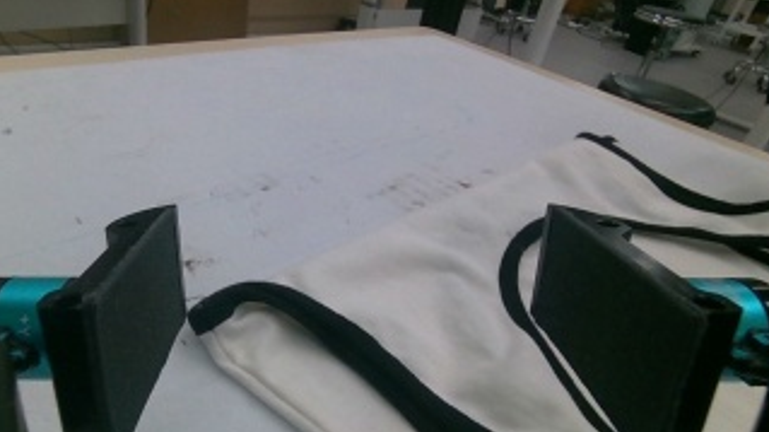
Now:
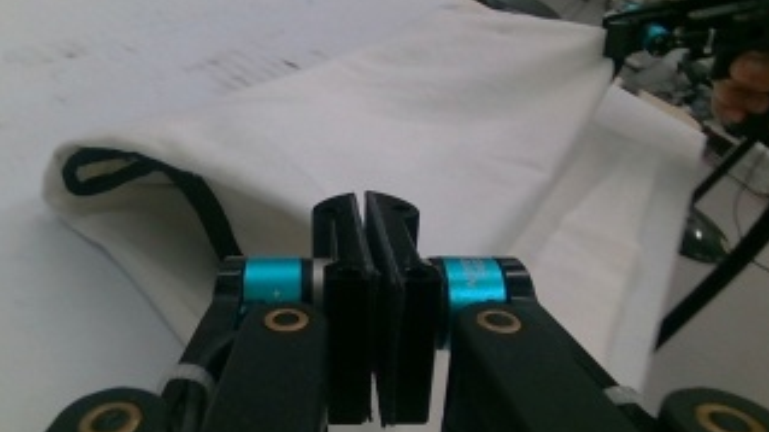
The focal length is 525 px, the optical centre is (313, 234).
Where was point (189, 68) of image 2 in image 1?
[370, 195]
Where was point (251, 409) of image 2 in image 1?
on the gripper
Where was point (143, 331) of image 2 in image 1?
out of view
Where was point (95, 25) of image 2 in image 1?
[281, 157]
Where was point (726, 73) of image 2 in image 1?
out of view
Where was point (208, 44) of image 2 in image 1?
[384, 169]
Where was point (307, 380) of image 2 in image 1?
on the gripper
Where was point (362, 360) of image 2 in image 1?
on the gripper
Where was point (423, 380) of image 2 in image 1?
on the gripper
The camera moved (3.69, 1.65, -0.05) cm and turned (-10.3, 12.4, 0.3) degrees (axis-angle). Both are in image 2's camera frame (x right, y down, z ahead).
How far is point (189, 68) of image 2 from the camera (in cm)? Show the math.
Same point in image 1: (370, 195)
Lens distortion: small
Corrected for the turn = (370, 195) rotated by (10.3, -12.4, -0.3) degrees = (255, 97)
Shift in x = 255 - 189 = 66 px
Pixels from centre = 255 - 313 = -58 px
Depth = (focal length * move right - pixels from centre * move ahead) / shift = (525 * 3.69 - (-58) * (-0.05)) / 66 = (1937.25 - 2.9) / 66 = 1934.35 / 66 = 29.3 cm
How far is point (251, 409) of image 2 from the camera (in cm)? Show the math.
Same point in image 1: it moves with the camera, so can't triangulate
Estimated depth: about 5.8 cm
